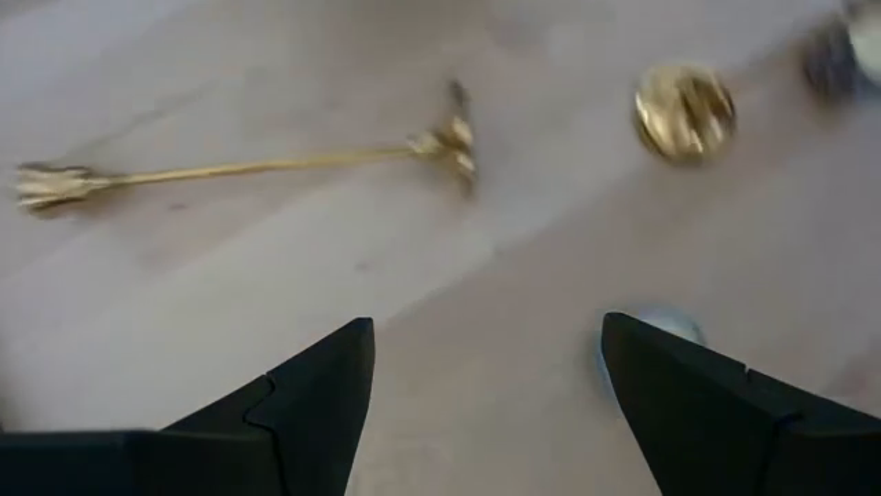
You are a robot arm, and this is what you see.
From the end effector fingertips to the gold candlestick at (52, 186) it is 11 inches.
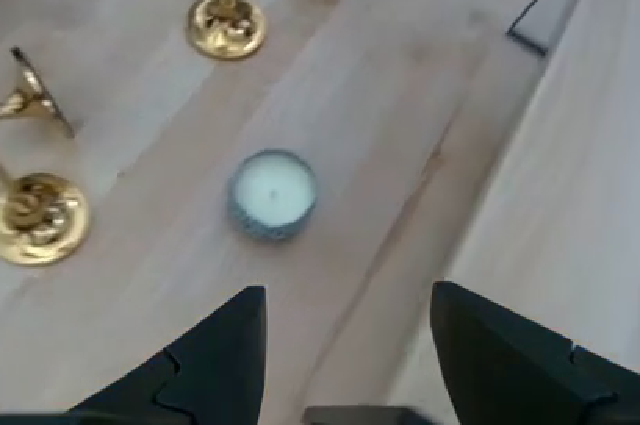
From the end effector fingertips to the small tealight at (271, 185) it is 10 inches.
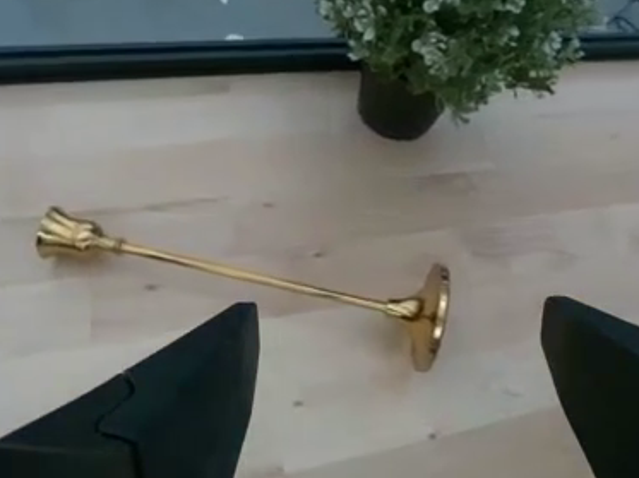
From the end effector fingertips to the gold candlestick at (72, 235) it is 11 inches.
